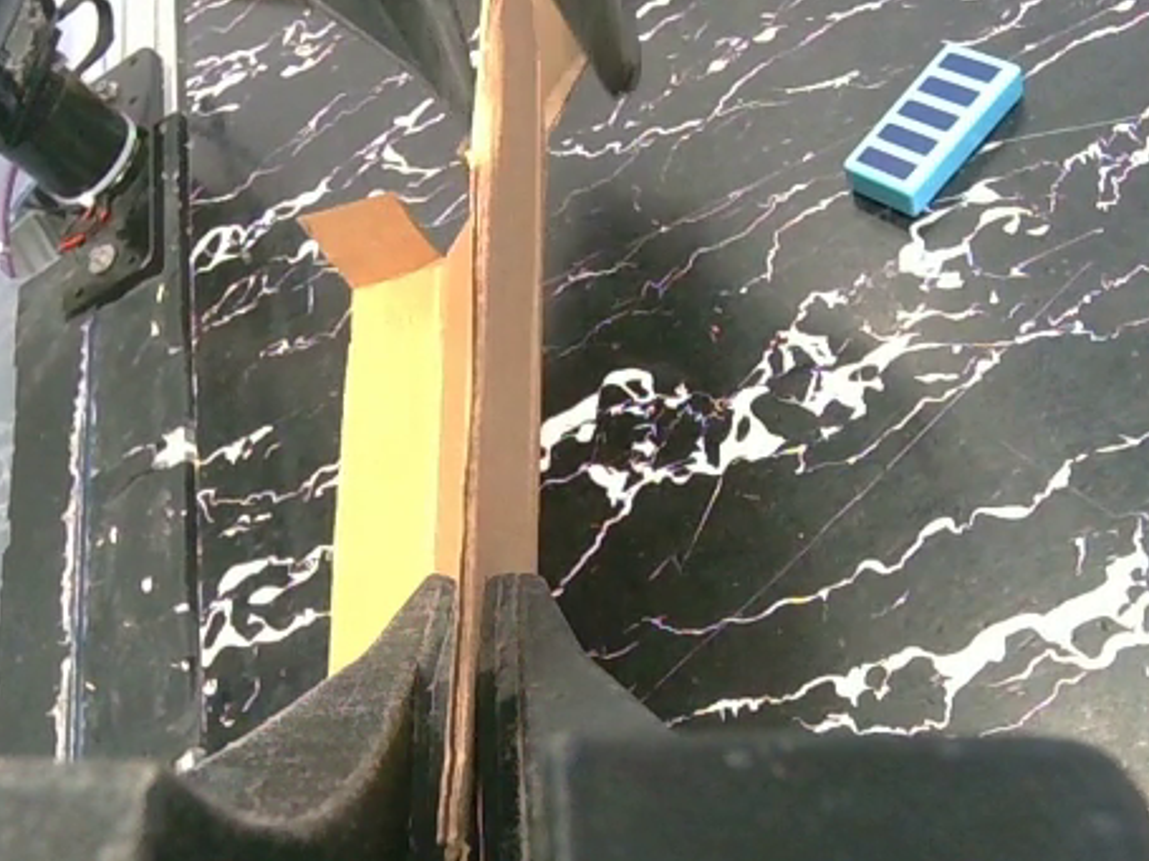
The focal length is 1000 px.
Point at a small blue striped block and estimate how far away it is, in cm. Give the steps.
Pixel: (965, 89)
Endpoints: (875, 197), (992, 59)
Apparent size = √((992 − 875)² + (197 − 59)²) = 181 px
Real size ≈ 6.0 cm
Distance = focal length × real size ÷ apparent size = 1000 × 6.0 ÷ 181 = 33.1 cm
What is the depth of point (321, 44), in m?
0.55
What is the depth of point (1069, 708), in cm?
26.1
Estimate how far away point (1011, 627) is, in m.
0.28
